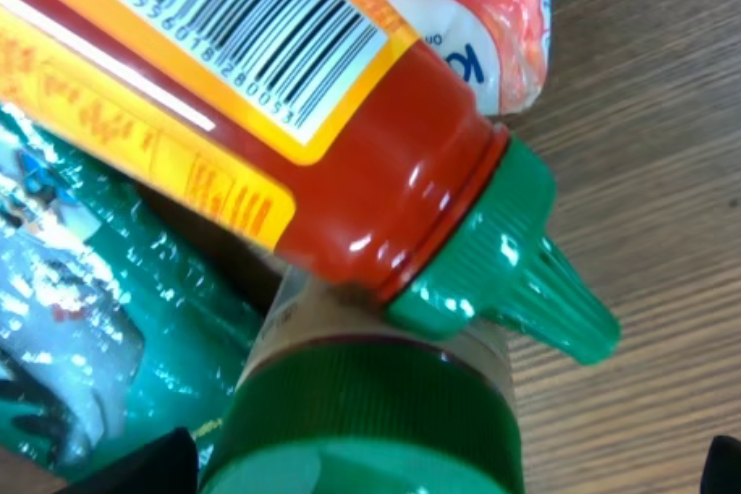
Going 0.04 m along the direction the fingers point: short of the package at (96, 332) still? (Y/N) Y
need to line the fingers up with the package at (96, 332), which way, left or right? Left
